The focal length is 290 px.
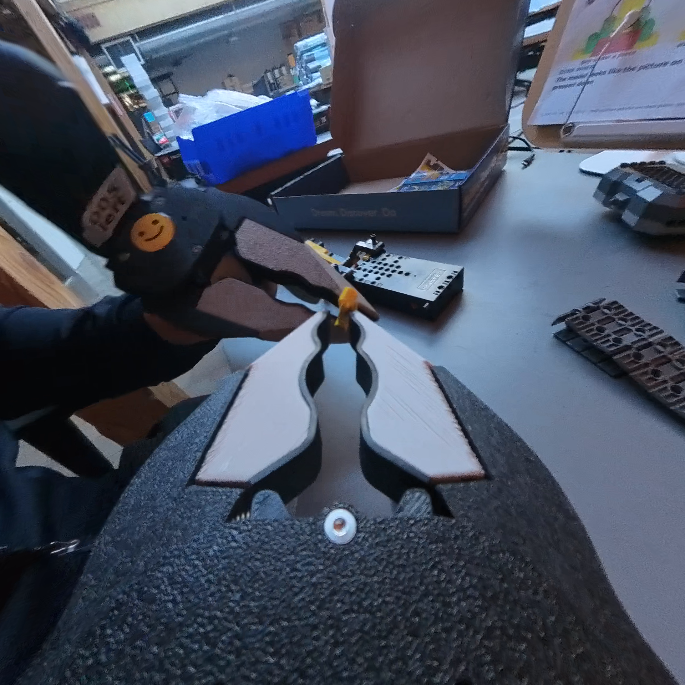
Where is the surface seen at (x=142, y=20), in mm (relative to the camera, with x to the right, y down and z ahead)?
(-3154, -5081, 4541)

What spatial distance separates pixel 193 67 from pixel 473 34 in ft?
22.40

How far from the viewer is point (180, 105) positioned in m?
0.61

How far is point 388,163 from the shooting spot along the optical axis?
56.9cm

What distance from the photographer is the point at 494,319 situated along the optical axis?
9.66 inches

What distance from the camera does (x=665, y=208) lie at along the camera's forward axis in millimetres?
233

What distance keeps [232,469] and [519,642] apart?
57 millimetres

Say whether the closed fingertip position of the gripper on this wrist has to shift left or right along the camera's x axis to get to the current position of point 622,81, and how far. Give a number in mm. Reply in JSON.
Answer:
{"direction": "right", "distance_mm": 270}

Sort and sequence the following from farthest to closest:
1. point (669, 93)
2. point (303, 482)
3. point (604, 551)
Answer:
point (669, 93) → point (604, 551) → point (303, 482)

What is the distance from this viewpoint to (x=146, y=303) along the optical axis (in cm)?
16.9

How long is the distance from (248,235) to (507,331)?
0.21 meters

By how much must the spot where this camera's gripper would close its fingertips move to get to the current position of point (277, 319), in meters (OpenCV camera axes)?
(-0.037, 0.001, 0.013)

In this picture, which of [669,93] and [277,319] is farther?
[669,93]

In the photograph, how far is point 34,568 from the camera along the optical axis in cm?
17.7

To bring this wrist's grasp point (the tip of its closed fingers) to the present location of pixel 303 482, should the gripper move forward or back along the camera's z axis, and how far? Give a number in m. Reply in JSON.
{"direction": "back", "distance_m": 0.080}

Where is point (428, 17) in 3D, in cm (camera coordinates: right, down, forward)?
(14.0, -52.9, 46.8)

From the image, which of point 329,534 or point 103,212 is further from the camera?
point 103,212

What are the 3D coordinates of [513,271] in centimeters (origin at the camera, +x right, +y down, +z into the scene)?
(16.8, -7.0, 28.3)

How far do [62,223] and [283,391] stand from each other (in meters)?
0.14

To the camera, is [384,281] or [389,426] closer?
[389,426]

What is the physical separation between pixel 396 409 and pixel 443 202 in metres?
0.34

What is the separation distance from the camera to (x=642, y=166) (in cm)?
28.2

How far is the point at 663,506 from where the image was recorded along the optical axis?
0.442 ft

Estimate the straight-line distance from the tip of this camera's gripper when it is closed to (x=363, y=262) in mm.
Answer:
219

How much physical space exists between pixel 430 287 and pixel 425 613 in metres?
0.25

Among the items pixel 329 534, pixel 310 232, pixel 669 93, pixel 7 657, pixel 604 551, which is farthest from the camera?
pixel 310 232

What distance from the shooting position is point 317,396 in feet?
0.78
